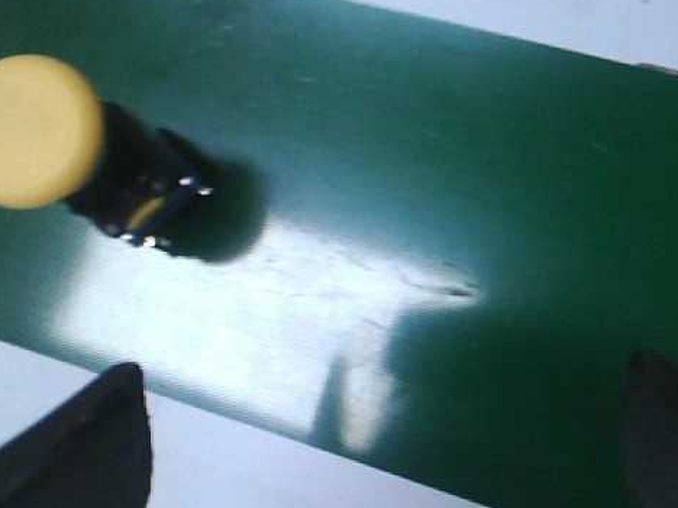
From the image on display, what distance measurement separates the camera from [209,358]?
237 mm

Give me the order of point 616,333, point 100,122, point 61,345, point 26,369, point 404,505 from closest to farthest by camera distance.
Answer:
point 100,122 → point 616,333 → point 61,345 → point 404,505 → point 26,369

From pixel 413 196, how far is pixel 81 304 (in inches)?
4.57

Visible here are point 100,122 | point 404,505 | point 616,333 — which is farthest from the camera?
point 404,505

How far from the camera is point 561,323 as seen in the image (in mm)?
220

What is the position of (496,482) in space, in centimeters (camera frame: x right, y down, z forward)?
(4.8, 6.9, 21.9)

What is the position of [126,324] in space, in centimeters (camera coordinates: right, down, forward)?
(-7.0, 2.3, 24.2)

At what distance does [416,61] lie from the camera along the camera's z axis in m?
0.236

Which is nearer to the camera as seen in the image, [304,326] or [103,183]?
[103,183]

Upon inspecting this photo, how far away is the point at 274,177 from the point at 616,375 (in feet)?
0.412

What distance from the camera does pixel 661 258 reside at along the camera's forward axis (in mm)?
217

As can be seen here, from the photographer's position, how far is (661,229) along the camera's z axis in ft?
0.716

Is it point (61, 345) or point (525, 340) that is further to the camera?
point (61, 345)

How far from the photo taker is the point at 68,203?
19.8 cm

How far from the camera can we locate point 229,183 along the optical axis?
0.242 meters

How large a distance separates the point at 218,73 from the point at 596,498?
182 mm

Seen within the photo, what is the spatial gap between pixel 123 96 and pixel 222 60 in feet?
0.120

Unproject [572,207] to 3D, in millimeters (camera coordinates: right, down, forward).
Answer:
(75, -15, 223)

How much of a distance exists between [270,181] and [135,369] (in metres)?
0.131

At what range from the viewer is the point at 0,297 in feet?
0.821

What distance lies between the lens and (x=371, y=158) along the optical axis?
235 millimetres

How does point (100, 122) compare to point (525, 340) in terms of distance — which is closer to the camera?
point (100, 122)

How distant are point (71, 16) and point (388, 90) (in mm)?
117
